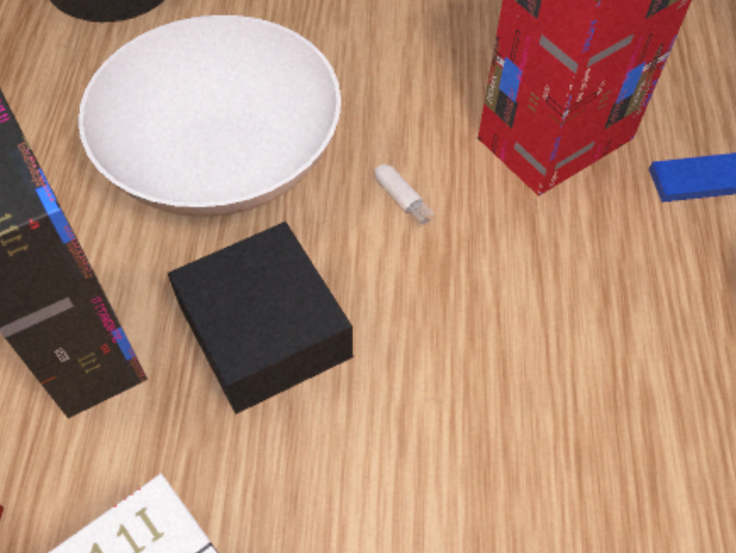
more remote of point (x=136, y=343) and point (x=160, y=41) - point (x=160, y=41)
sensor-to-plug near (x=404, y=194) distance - 56 cm
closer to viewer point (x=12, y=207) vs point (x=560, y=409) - point (x=12, y=207)
